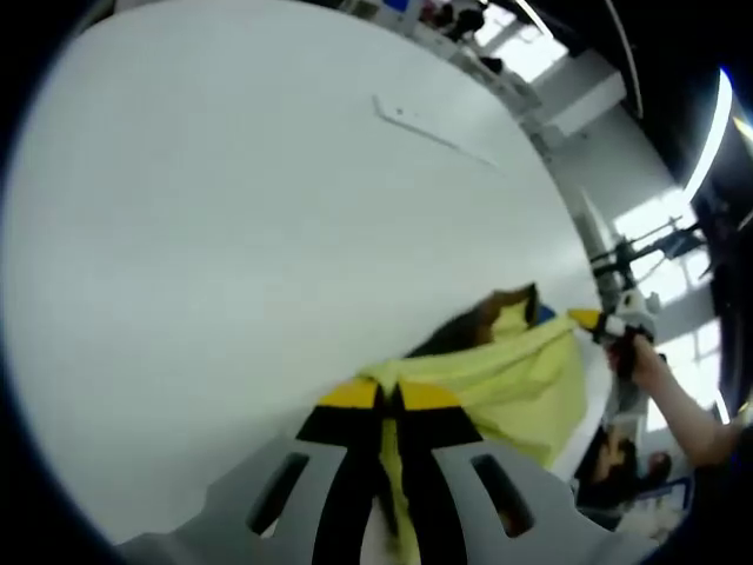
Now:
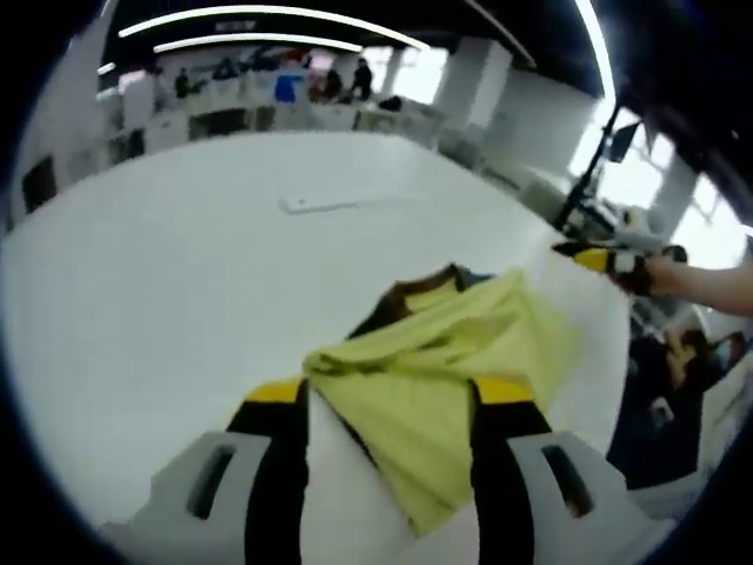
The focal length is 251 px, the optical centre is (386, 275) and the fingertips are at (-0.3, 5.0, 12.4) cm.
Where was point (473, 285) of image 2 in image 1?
[540, 324]
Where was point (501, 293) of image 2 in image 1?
[552, 345]
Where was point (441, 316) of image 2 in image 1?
[505, 353]
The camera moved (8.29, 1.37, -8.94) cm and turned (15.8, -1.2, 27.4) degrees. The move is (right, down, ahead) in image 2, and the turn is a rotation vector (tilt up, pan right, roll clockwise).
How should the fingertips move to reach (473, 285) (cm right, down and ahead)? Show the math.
Same point in image 1: (540, 324)
Lens distortion: too large to triangulate
Depth by eye ≈ 32.4 cm
Right of the camera ≈ 11.7 cm
Down from the camera ≈ 1.3 cm
Offset = (right, down, depth) - fingertips = (11.7, 1.3, 32.4) - (-0.3, 5.0, 12.4) = (12.0, -3.7, 20.0) cm
Would closing now pinch that exact spot? no
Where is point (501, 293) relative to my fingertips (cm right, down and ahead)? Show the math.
Same point in image 1: (552, 345)
Lens distortion: too large to triangulate
Depth by eye ≈ 31.5 cm
Right of the camera ≈ 15.7 cm
Down from the camera ≈ 2.4 cm
Offset = (right, down, depth) - fingertips = (15.7, 2.4, 31.5) - (-0.3, 5.0, 12.4) = (16.0, -2.6, 19.1) cm
Would closing now pinch that exact spot? no
